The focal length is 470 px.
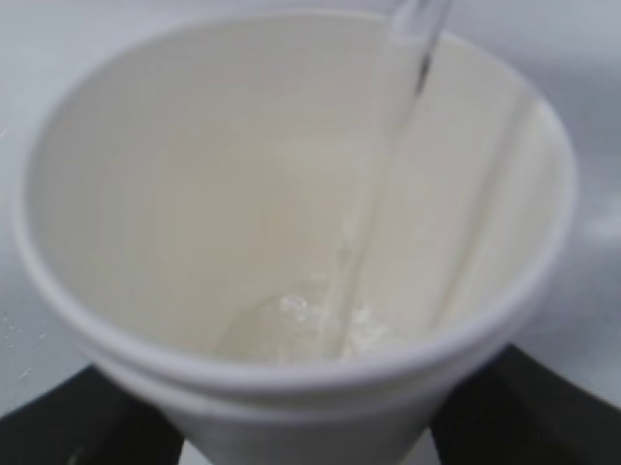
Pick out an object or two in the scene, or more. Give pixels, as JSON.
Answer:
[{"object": "stream", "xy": [375, 193]}, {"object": "cup", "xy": [176, 193]}]

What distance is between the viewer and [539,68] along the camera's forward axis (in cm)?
26.5

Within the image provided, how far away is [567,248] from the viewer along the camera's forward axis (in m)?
0.18

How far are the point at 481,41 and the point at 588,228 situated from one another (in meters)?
0.14

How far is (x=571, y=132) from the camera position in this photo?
0.759ft

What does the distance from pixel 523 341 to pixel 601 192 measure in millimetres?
88

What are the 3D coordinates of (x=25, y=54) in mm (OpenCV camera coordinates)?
(-173, -97, 290)

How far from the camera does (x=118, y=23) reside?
312mm

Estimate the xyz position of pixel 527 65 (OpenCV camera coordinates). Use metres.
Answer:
(0.119, -0.083, 0.267)

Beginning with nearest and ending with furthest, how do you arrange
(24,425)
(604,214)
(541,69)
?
(24,425) < (604,214) < (541,69)

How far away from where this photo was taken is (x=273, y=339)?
0.14 m

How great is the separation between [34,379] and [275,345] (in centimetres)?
8.0

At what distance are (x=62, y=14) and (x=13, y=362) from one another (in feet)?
0.85

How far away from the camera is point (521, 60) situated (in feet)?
0.89

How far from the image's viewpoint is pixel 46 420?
66 mm

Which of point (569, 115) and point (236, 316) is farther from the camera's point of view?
point (569, 115)

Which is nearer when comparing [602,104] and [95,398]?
[95,398]

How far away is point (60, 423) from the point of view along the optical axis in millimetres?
66
